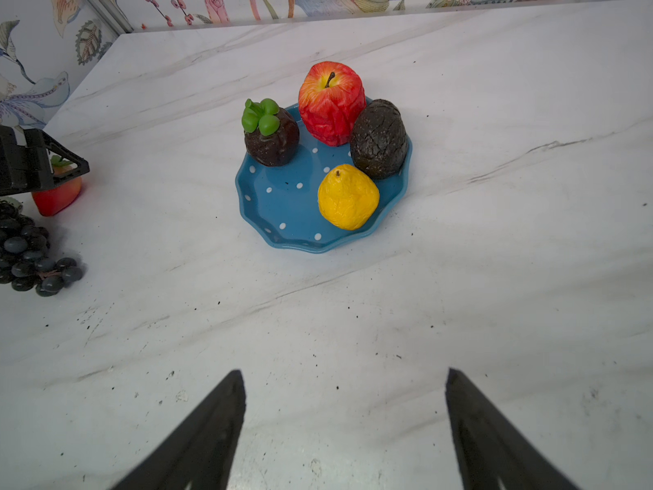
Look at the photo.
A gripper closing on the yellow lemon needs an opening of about 53 millimeters.
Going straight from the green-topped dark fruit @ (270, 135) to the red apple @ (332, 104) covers 72 millimeters.
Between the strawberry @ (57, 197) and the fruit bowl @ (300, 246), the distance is 392 millimeters.
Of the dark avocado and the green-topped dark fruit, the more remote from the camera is the green-topped dark fruit.
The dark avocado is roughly 53 millimeters across.
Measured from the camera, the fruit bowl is 265 millimeters away.
